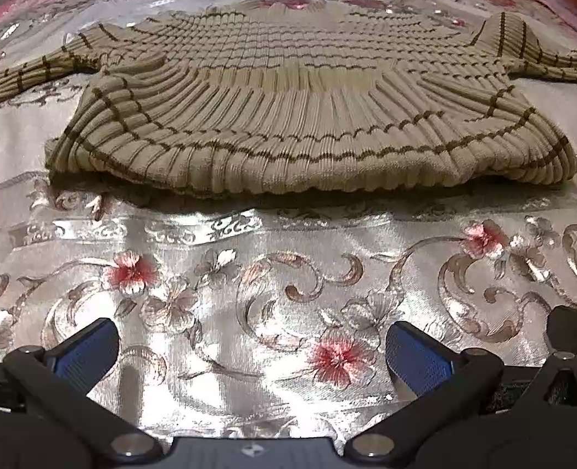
Q: Quick one: depth of pixel (x=147, y=89)? No need to be exact. Say it as you would aloud.
A: Twenty-six centimetres
Q: Would you say pixel (x=190, y=81) lies more than 40 centimetres from where the camera is? Return a boolean.
A: False
Q: How far back from the lens is pixel (x=485, y=27)? No need to be exact. Say it as you would aloud.
A: Thirty-eight centimetres
Q: What's the depth of pixel (x=202, y=382) in this frame? No need to be exact. Say it as you would aloud.
A: Fifteen centimetres
Q: Next, the distance between pixel (x=202, y=382) and pixel (x=485, y=27). No need to be exact. Say it as you would aloud.
A: Forty-five centimetres
Q: Estimate the true distance between pixel (x=396, y=177) and pixel (x=483, y=28). No need to be exact. Say it as you would aloud.
A: Thirty-two centimetres
Q: Which one's further back, pixel (x=440, y=305) or pixel (x=483, y=28)?
A: Pixel (x=483, y=28)
Q: Need depth of pixel (x=396, y=177) from the camera. No need to be exact. Say it as you would aloud.
A: Twenty centimetres
